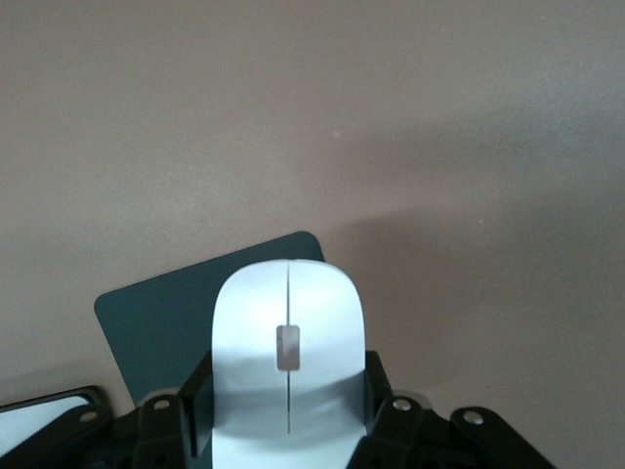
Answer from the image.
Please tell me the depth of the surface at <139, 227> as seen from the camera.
Around 24.9 cm.
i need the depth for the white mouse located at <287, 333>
That's 13.7 cm.
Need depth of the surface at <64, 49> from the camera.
Around 23.5 cm.
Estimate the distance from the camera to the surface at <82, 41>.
I'd estimate 23.3 cm.
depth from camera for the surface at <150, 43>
Maybe 23.0 cm.
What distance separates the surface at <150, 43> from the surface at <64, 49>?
5.6 cm
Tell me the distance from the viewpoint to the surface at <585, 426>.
24.5 cm.
